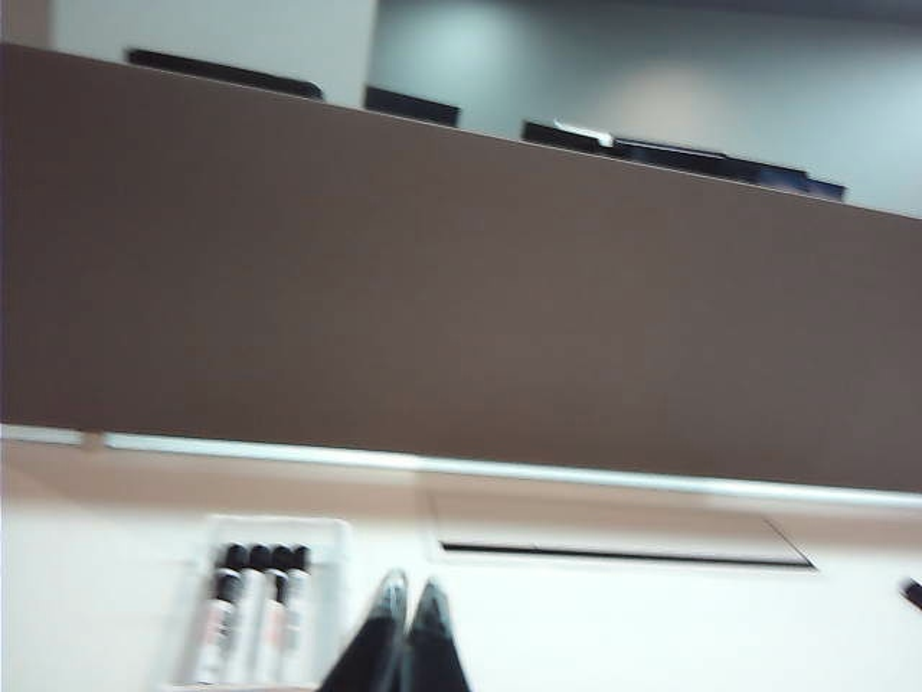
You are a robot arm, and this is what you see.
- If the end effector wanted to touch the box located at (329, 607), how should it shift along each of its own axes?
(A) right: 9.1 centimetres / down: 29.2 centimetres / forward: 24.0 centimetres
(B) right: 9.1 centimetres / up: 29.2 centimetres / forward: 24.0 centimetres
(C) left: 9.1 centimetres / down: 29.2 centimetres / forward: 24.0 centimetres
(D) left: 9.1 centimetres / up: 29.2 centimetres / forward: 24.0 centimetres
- C
